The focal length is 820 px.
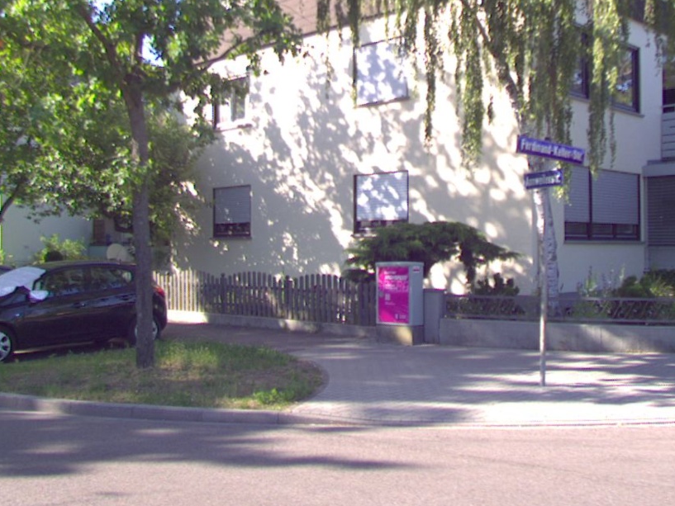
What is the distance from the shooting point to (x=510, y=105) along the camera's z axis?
13.1 meters

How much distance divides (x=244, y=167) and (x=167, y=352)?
367 inches

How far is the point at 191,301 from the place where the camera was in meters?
17.3

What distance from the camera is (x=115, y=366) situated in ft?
35.8

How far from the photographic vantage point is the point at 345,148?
18170mm

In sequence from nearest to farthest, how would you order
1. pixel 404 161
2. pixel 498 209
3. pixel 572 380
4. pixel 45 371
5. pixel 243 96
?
pixel 572 380
pixel 45 371
pixel 243 96
pixel 498 209
pixel 404 161

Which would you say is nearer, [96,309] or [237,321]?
[96,309]

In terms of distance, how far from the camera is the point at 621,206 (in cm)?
1745

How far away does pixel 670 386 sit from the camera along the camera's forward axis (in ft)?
30.5

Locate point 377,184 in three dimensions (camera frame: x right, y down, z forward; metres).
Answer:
(0.86, -1.42, 17.59)

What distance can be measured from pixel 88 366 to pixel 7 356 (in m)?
1.85

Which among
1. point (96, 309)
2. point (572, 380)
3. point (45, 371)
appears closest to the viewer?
point (572, 380)

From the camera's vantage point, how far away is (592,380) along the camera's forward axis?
9639 mm

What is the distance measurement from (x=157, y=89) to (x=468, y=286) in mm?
6783

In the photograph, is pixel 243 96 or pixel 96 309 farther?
pixel 96 309

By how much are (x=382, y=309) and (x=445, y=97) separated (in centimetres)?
512

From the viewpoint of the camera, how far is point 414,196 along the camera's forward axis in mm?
16793

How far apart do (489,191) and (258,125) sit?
23.2 ft

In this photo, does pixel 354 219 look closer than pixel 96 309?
No

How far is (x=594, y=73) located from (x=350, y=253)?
17.4 feet

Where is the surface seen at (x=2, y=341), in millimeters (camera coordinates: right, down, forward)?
(-4898, 1255, 12225)

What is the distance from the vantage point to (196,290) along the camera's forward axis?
17.2 meters

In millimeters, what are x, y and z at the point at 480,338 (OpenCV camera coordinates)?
(2145, 1235, 12322)
